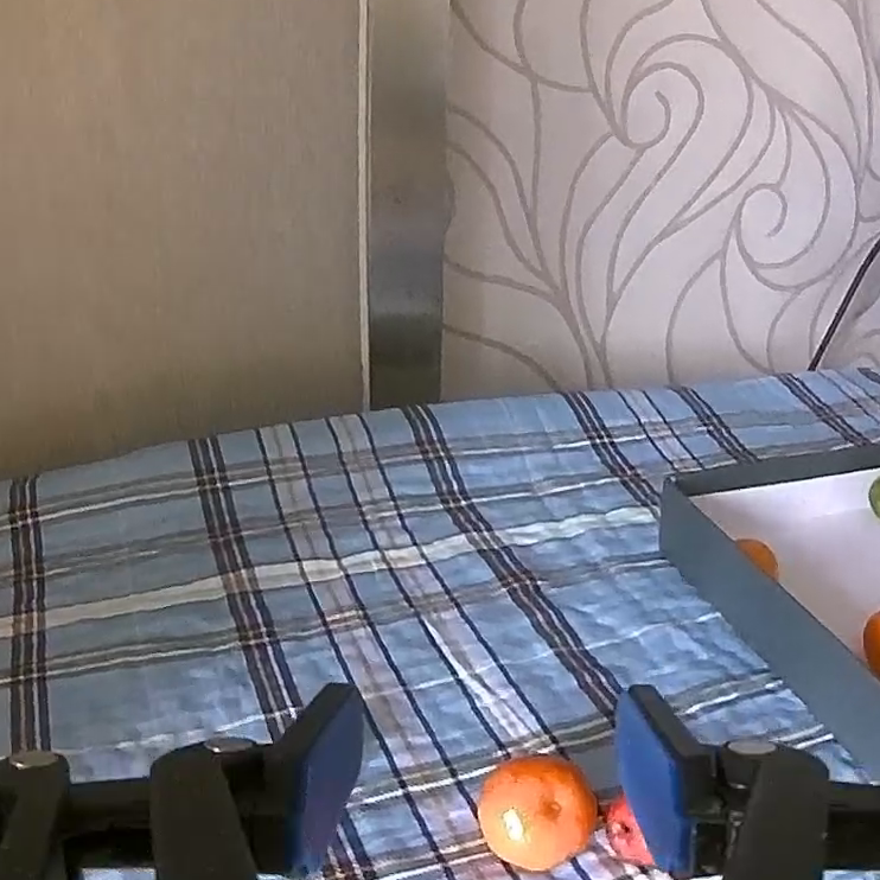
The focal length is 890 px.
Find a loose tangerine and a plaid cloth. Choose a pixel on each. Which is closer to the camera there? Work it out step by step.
Loose tangerine: pixel (540, 808), depth ~ 27.1 cm
Plaid cloth: pixel (255, 585), depth ~ 40.9 cm
Depths: 27.1 < 40.9
Closer to the camera: loose tangerine
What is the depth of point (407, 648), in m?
0.379
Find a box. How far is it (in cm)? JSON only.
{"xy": [801, 667], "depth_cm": 34.9}
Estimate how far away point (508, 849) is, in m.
0.270
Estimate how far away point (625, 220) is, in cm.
68.2
